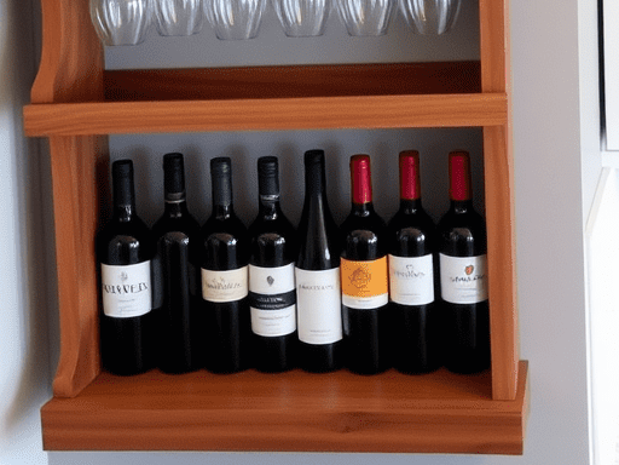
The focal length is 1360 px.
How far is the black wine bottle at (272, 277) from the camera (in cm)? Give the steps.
Opposite edges: (271, 155), (273, 372)
True span: about 29.0 cm
Span in pixels = sqrt((273 - 271)^2 + (372 - 155)^2) = 217 px
Depth = focal length * true span / span in pixels = 1360 * 29.0 / 217 = 181.8 cm
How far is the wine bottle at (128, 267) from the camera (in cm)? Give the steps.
Opposite edges: (122, 158), (125, 375)
True span: about 29.4 cm
Span in pixels = sqrt((125 - 122)^2 + (375 - 158)^2) = 217 px
Depth = focal length * true span / span in pixels = 1360 * 29.4 / 217 = 184.3 cm
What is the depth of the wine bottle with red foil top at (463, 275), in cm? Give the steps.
Opposite edges: (458, 151), (467, 373)
True span: about 29.3 cm
Span in pixels = sqrt((467 - 458)^2 + (373 - 151)^2) = 222 px
Depth = focal length * true span / span in pixels = 1360 * 29.3 / 222 = 179.5 cm
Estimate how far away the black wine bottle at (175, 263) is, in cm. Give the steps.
Opposite edges: (176, 152), (175, 373)
True span: about 30.3 cm
Span in pixels = sqrt((176 - 175)^2 + (373 - 152)^2) = 221 px
Depth = focal length * true span / span in pixels = 1360 * 30.3 / 221 = 186.5 cm
